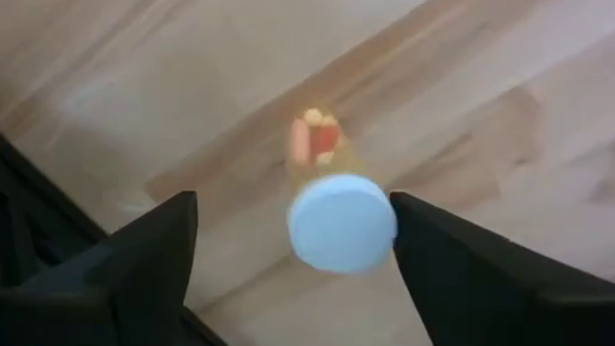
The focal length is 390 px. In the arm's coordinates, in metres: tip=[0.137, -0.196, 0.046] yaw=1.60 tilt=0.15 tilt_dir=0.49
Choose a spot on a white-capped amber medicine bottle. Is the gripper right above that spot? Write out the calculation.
White-capped amber medicine bottle: pixel (342, 221)
Spot straight below the gripper: (294, 207)
Gap right in the picture ≈ 0.009 m
Gap up in the picture ≈ 0.007 m, after correcting for the viewing angle (in raw pixels, the point is below the landing spot)
Picture right, in the arm's axes = (cos(yaw), sin(yaw)) = (cos(1.60), sin(1.60)) = (-0.029, 1.000)
Picture up, in the arm's axes = (-sin(yaw), cos(yaw)) = (-1.000, -0.029)
Move = gap right × picture right + gap up × picture up = 0.009 × (-0.029, 1.000) + 0.007 × (-1.000, -0.029) = (-0.007, 0.009) m
Target = tip + move = (0.137, -0.196) + (-0.007, 0.009) = (0.130, -0.187) m
Distance to move = √((-0.007)² + 0.009²) = 0.011 m
Lined up (within 0.02 m)? 0.011 < 0.02, so yes
